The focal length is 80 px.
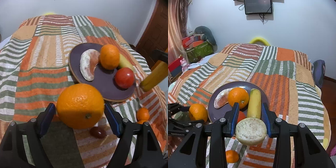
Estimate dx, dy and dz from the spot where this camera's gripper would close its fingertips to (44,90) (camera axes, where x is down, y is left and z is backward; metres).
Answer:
(-0.021, 0.066, -0.004)

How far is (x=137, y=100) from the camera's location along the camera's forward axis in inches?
7.02

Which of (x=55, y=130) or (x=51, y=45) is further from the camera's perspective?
(x=51, y=45)

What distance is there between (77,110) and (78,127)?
0.03m

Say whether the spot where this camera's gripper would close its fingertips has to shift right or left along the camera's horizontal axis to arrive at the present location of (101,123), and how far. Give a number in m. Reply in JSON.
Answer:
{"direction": "right", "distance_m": 0.039}

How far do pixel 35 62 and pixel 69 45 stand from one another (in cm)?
11.5

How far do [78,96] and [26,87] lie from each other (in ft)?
0.38

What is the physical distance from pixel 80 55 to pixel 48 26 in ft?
0.90

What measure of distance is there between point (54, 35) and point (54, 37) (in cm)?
2.2

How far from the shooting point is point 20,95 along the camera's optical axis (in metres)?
0.12

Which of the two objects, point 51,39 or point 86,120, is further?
point 51,39

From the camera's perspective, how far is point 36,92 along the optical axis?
0.13 m

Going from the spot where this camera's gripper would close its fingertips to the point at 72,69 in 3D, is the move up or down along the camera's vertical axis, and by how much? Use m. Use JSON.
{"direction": "up", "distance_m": 0.061}

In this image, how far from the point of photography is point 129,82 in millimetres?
155

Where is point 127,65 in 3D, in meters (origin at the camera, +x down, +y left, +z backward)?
(-0.047, -0.115, -0.182)

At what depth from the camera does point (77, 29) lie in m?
0.33

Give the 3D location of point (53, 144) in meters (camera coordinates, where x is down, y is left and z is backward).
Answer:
(0.095, 0.045, -0.090)

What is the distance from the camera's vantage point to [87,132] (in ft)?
0.38

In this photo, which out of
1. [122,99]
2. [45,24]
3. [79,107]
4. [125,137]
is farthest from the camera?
[45,24]

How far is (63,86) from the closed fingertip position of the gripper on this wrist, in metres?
0.05

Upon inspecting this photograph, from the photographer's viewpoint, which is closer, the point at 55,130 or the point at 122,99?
the point at 55,130

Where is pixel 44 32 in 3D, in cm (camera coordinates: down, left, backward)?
(-21.6, 16.0, -25.1)

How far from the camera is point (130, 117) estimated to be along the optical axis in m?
0.14

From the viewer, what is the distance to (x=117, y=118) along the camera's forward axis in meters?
0.07

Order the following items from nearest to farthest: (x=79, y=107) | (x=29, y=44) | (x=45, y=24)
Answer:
1. (x=79, y=107)
2. (x=29, y=44)
3. (x=45, y=24)

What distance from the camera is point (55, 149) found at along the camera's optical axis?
8.5cm

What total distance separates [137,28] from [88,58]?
6.944ft
